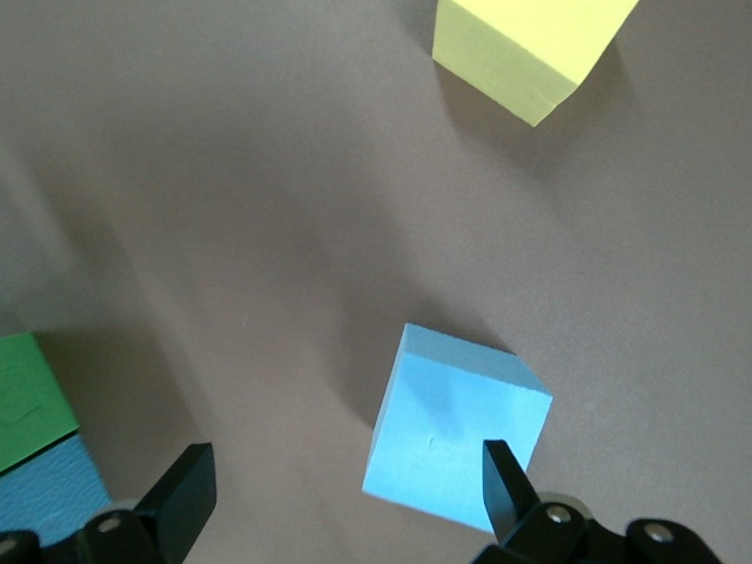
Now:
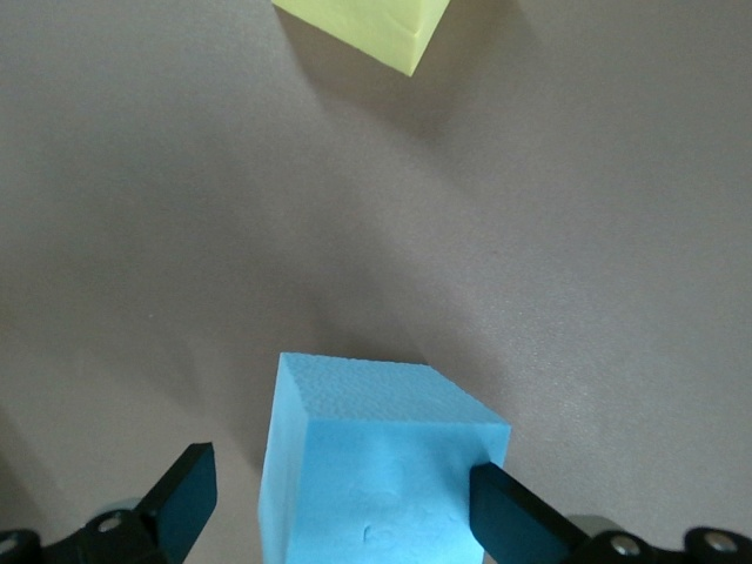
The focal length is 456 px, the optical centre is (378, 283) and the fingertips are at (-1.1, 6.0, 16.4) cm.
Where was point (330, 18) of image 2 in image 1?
[483, 80]
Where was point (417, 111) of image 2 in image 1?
[535, 154]
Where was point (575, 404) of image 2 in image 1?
[631, 401]
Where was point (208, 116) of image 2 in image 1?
[371, 141]
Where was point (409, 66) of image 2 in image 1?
[536, 121]
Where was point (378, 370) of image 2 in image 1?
[472, 347]
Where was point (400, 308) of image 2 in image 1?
[500, 307]
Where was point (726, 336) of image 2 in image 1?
out of view
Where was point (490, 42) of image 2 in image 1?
[601, 107]
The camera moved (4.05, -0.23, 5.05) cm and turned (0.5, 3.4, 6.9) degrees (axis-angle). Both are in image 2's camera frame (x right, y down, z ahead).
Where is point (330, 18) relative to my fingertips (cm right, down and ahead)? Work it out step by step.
In image 1: (483, 80)
Lens distortion: small
Without the rotation = (483, 80) rotated by (-0.5, -3.4, -6.9) degrees = (430, 77)
Disparity in x = 430 - 330 = 100 px
Pixels from centre = 430 - 378 = 52 px
Depth = (focal length · move right - pixels from centre · move ahead) / disparity = (456 · 4.05 - 52 · 5.05) / 100 = (1846.8 - 262.6) / 100 = 1584.2 / 100 = 15.8 cm
Right of the camera ≈ -1.7 cm
Down from the camera ≈ -9.3 cm
Offset = (right, down, depth) - fingertips = (-1.7, -9.3, 15.8) - (-1.1, 6.0, 16.4) = (-0.6, -15.3, -0.6) cm
If I closed now, would that point be between the fingertips? no
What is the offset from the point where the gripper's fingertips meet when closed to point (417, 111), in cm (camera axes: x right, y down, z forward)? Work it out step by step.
In image 1: (535, 154)
Lens distortion: small
Without the rotation = (535, 154) rotated by (-0.5, -3.4, -6.9) degrees = (489, 145)
Disparity in x = 489 - 417 = 72 px
Pixels from centre = 489 - 378 = 111 px
Depth = (focal length · move right - pixels from centre · move ahead) / disparity = (456 · 4.05 - 111 · 5.05) / 72 = (1846.8 - 560.55) / 72 = 1286.25 / 72 = 17.9 cm
Right of the camera = (x - centre x) · depth / focal length = (417 - 378) · 17.9 / 456 = 1.5 cm
Down from the camera = (y - centre y) · depth / focal length = (111 - 283) · 17.9 / 456 = -6.8 cm
Offset = (right, down, depth) - fingertips = (1.5, -6.8, 17.9) - (-1.1, 6.0, 16.4) = (2.6, -12.8, 1.5) cm
If I closed now, would that point be between the fingertips? no
